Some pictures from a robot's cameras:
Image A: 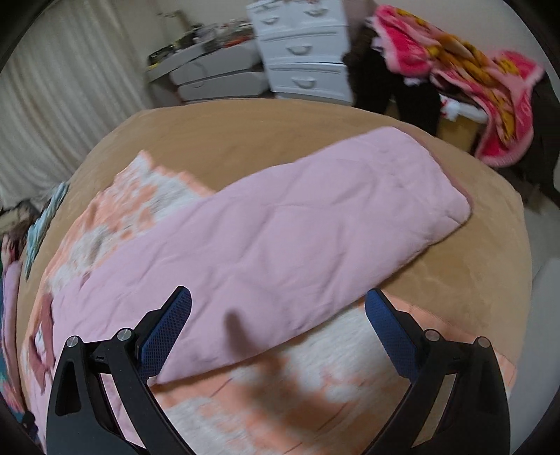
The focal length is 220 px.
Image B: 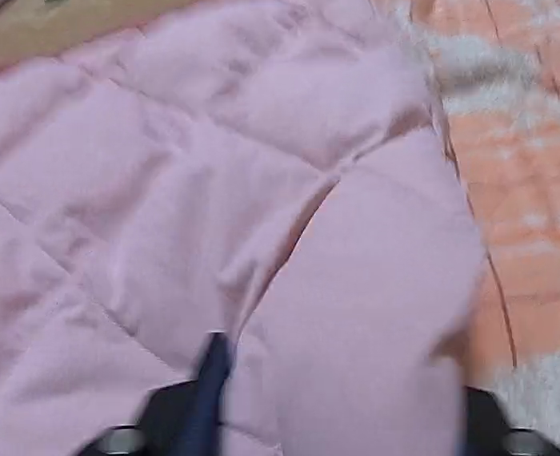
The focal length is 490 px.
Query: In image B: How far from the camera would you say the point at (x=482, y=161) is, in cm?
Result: 24.6 centimetres.
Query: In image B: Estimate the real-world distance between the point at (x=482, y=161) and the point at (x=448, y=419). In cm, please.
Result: 18.6 centimetres.
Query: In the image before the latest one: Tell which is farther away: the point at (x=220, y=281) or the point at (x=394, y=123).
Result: The point at (x=394, y=123).
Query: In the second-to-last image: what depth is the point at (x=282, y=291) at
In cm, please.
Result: 13.9 centimetres.
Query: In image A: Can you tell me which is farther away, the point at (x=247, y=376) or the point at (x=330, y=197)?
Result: The point at (x=330, y=197).
